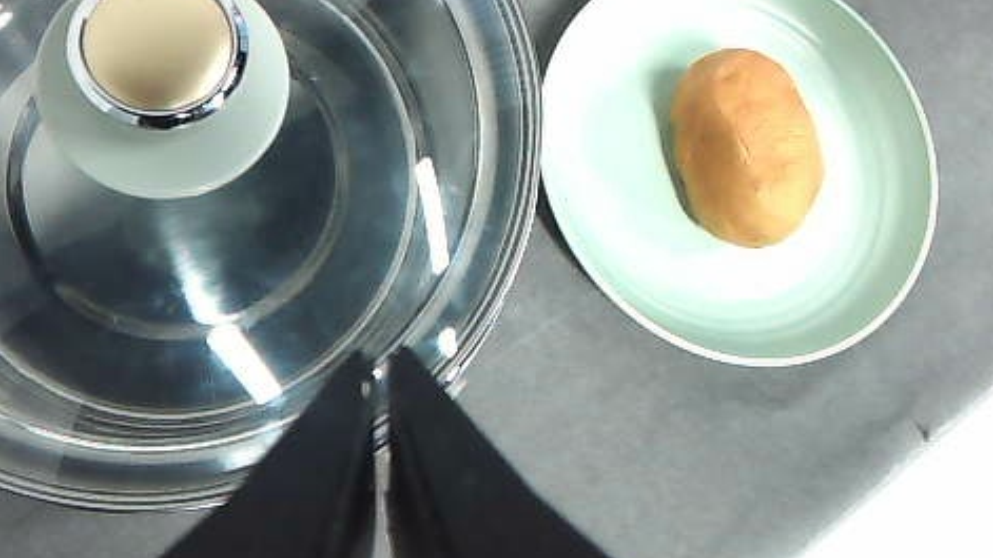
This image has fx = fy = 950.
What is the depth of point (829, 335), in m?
0.45
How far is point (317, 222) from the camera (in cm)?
41.4
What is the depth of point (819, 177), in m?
0.44
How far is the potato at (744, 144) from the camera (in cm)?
44.8
